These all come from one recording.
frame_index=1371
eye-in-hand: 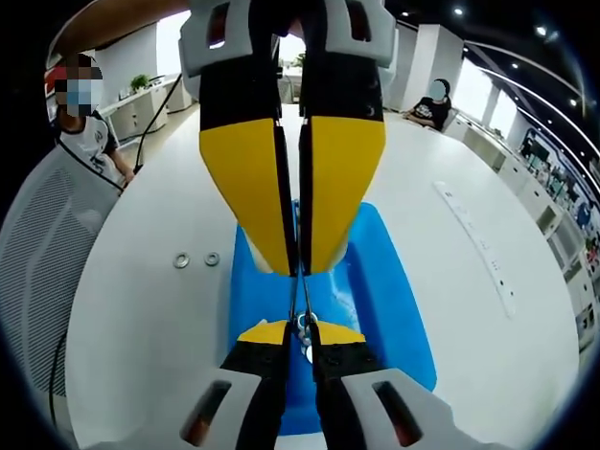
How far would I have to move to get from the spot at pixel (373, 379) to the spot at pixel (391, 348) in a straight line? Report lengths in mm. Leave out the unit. 96
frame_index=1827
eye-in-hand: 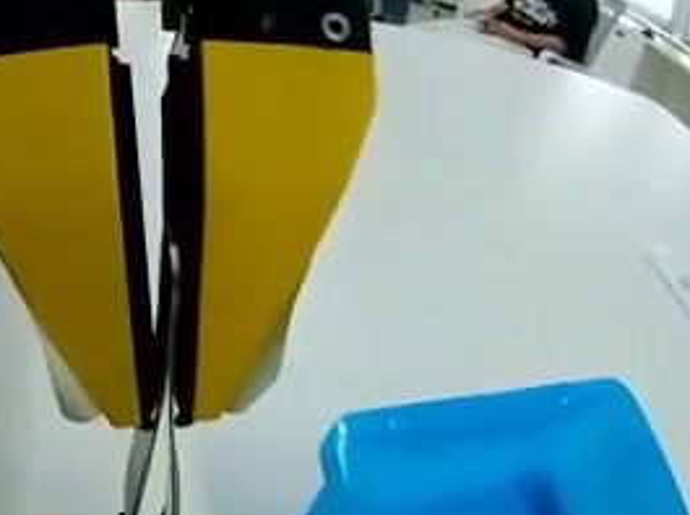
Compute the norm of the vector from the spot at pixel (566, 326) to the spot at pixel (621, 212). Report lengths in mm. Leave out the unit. 202
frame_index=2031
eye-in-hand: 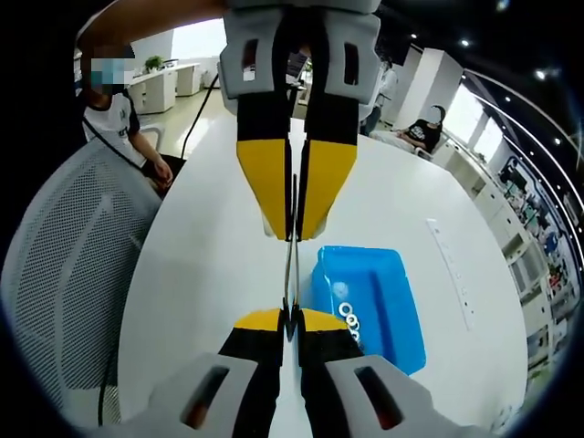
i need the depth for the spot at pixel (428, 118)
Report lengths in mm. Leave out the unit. 1555
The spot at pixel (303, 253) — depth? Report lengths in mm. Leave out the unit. 272
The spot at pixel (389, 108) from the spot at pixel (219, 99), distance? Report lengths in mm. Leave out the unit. 3666
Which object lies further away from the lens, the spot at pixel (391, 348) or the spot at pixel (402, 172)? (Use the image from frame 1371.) spot at pixel (402, 172)
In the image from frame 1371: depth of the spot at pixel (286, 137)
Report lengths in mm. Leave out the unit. 392
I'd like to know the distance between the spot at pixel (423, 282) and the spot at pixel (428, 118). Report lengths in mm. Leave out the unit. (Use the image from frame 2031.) 2236
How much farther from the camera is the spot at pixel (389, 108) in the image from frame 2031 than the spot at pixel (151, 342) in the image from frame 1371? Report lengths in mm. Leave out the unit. 3372
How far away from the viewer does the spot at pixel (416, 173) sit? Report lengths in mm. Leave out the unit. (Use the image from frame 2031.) 592
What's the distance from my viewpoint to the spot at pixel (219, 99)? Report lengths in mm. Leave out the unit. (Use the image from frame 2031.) 2901
